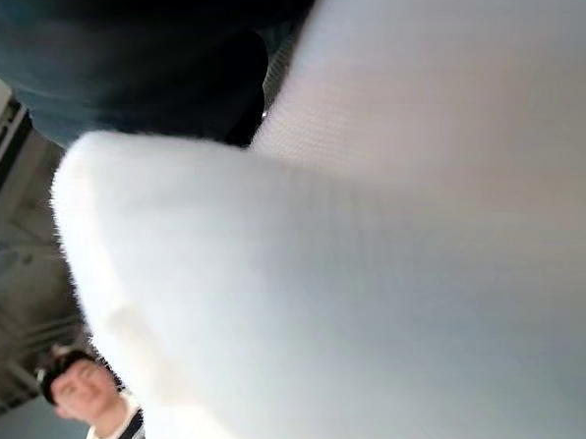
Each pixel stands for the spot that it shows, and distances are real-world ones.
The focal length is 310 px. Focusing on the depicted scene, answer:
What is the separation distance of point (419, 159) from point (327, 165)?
17 millimetres

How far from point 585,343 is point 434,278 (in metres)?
0.03

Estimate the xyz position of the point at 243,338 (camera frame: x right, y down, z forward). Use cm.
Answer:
(-1.5, 3.6, 9.3)

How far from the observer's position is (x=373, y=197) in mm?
65

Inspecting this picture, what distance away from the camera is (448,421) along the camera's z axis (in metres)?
0.06

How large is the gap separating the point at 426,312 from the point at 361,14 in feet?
0.19

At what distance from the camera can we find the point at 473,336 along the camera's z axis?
67mm

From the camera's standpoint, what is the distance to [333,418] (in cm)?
7.8

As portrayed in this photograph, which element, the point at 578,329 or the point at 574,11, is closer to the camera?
the point at 574,11

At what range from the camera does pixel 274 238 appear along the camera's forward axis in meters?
0.09

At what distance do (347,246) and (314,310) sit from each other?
3.0 centimetres

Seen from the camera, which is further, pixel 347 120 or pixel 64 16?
pixel 347 120

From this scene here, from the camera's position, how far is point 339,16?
5.6 cm

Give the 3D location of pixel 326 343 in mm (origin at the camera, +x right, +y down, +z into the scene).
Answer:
(10, 35, 87)

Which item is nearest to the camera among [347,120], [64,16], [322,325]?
[64,16]

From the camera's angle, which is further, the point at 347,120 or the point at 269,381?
the point at 269,381

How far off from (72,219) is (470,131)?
0.07 metres

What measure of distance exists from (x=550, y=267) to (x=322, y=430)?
2.63 inches

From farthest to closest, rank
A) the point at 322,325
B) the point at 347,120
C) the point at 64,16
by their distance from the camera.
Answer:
the point at 322,325
the point at 347,120
the point at 64,16

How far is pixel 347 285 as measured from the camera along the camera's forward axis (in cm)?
8.0

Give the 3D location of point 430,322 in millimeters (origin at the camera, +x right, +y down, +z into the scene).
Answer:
(28, 21, 64)

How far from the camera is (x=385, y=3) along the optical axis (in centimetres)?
6.3

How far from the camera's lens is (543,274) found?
77mm
